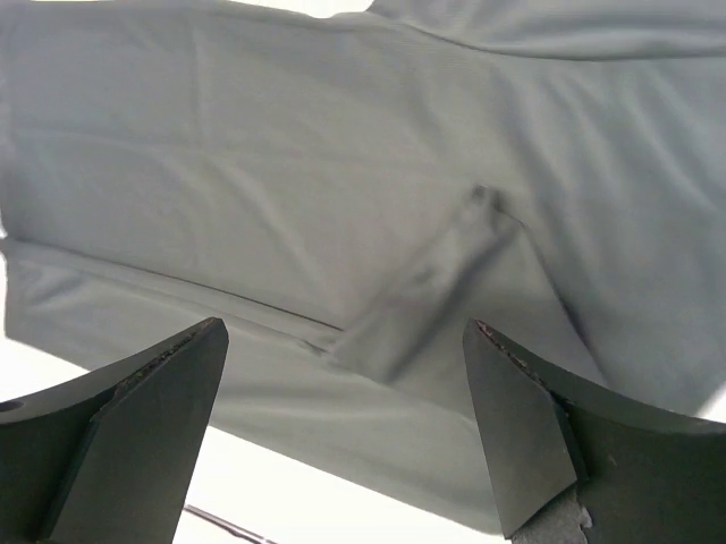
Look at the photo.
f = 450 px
- How far back from the lens is the surface at <131, 129> in millimeters?
- 336 mm.
- Which is the more distant of the surface at <532, 192> and the surface at <39, 426>?
- The surface at <532, 192>.
- Where along the depth axis is the surface at <210, 77>, counting from the camera in millimeters?
- 293 mm.
- I'd like the distance from the camera to the surface at <427, 178>. Use millimeters.
- 250 mm.
- What's the camera's distance to the surface at <76, 482> in millimeters?
- 72 mm.
- Is the camera more than 340 mm away from the surface at <643, 396>? Answer yes or no.
- No.
